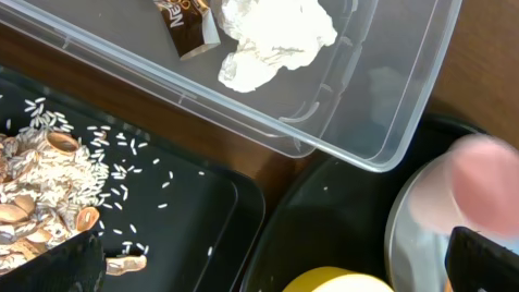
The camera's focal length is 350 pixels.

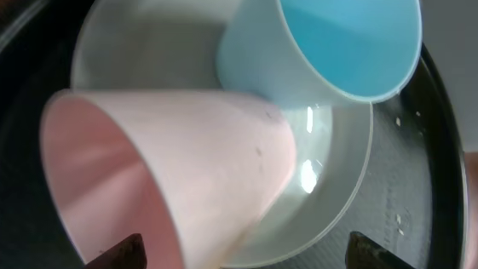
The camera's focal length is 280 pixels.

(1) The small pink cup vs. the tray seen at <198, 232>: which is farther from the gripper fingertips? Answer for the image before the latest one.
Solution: small pink cup
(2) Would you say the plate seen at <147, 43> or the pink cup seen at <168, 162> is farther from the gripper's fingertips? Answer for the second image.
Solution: plate
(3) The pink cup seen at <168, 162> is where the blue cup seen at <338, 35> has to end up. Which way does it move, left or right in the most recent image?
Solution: left
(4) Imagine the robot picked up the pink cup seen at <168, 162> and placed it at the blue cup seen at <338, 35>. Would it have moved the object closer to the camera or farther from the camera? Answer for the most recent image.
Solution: farther
